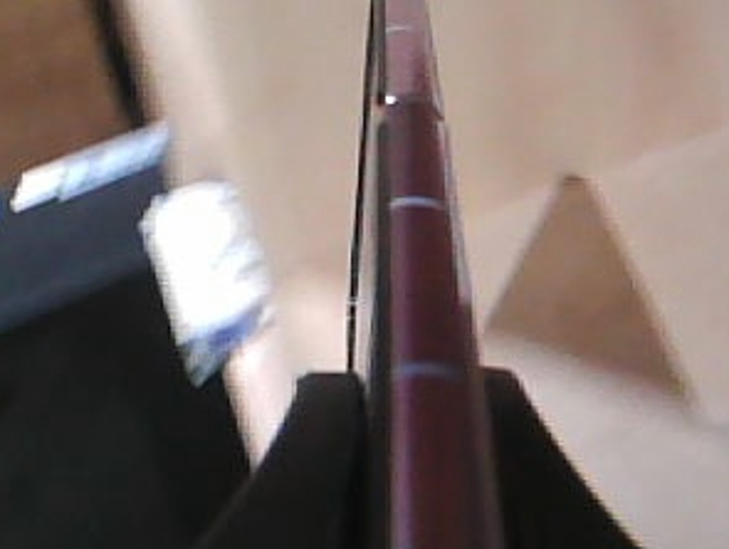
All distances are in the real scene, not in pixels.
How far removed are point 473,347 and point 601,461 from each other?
20.8cm

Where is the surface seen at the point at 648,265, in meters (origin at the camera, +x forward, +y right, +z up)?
(0.359, 0.084, 0.003)

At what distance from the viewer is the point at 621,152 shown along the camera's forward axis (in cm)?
38.6

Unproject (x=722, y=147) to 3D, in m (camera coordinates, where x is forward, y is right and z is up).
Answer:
(0.395, 0.118, 0.042)

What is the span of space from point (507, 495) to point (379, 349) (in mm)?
18

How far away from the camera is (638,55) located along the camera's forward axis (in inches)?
14.40

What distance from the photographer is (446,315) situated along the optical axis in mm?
102

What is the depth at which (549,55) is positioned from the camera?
0.355m

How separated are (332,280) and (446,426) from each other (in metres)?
0.279

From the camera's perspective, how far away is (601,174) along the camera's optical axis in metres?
0.387

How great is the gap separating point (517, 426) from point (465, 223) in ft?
0.936

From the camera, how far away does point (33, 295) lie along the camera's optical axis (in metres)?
1.251

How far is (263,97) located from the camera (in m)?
0.330

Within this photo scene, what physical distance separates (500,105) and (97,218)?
104.2cm

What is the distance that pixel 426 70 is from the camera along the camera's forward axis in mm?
150

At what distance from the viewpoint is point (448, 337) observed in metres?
0.101

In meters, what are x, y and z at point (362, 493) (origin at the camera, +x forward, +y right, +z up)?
(0.093, 0.000, -0.016)

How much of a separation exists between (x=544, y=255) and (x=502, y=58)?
2.44 inches
